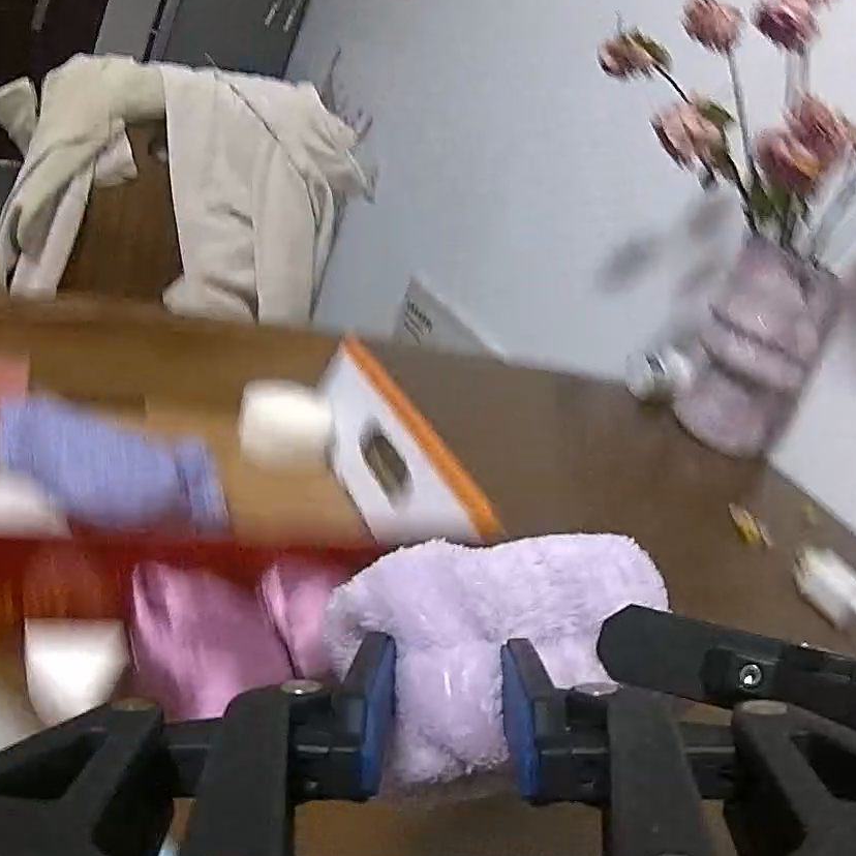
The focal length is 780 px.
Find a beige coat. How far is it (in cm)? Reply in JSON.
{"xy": [207, 187], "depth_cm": 105.3}
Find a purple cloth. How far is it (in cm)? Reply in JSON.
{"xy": [103, 461], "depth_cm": 34.4}
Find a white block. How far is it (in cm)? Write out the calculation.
Location: (284, 420)
Edges: (238, 423), (333, 423)
Apparent span = 333 - 238 = 95 px
Physical span: about 6.1 cm
Distance from the camera = focal length * physical span / apparent span = 780 * 6.1 / 95 = 50.1 cm
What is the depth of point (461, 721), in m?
0.14
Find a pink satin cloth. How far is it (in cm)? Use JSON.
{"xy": [207, 629], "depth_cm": 27.7}
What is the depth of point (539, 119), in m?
1.32
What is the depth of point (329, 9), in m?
2.36
